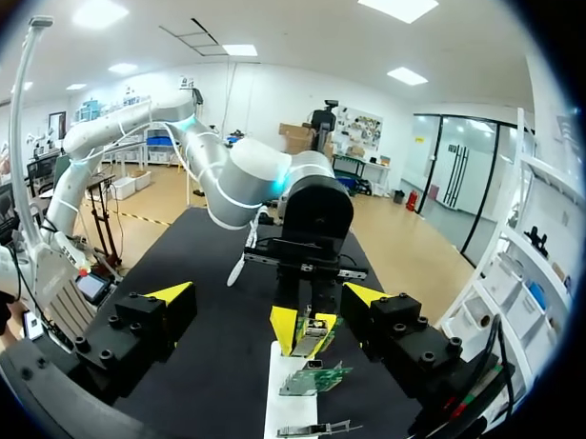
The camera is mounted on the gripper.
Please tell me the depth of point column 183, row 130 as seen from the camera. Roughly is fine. 0.44 m from the camera.
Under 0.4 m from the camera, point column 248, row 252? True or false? true
